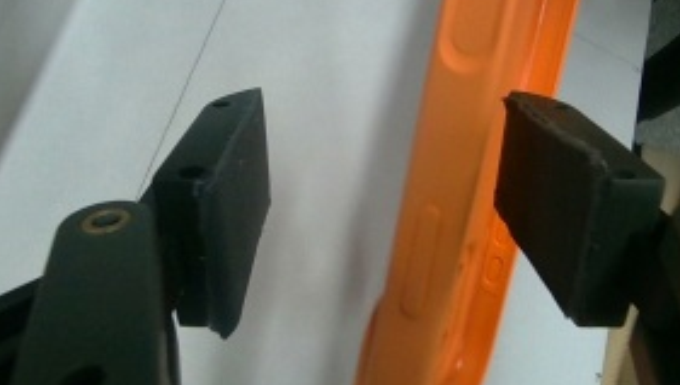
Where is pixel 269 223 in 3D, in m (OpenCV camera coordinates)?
(-0.025, 0.011, 0.189)

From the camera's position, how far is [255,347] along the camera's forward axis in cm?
18.0

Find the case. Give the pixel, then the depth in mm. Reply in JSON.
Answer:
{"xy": [477, 131], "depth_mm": 86}

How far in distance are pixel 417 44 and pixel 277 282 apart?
11.6 cm

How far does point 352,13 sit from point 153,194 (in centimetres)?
15.7

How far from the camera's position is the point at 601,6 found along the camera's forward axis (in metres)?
0.27

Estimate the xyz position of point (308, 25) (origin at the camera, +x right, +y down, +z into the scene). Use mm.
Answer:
(-13, -67, 208)

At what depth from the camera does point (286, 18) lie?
0.21m

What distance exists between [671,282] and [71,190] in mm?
166

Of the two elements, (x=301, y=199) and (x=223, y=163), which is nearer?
(x=223, y=163)

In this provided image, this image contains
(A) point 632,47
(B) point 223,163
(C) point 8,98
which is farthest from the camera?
(A) point 632,47

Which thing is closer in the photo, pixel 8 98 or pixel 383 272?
pixel 8 98

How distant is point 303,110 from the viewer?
201mm

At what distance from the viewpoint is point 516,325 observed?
0.705 feet

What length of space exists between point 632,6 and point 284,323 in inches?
9.66

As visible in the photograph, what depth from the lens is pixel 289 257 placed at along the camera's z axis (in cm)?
18.9

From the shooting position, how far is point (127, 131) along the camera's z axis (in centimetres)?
17.9

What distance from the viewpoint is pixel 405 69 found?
219 millimetres
